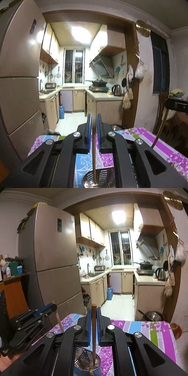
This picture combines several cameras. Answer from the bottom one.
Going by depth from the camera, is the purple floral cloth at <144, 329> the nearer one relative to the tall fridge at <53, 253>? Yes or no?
yes

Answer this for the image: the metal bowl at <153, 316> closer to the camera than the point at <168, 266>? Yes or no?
no

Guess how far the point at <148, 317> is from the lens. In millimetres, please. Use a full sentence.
The distance from the camera to the point at <148, 317> is 1085 millimetres.

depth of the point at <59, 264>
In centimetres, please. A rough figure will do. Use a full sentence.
The camera is separated from the point at <59, 264> by 82 centimetres.

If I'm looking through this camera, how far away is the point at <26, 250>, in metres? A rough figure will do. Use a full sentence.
The z-distance from the camera to the point at <26, 250> is 0.67 metres.

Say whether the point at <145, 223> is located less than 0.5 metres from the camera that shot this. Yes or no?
no

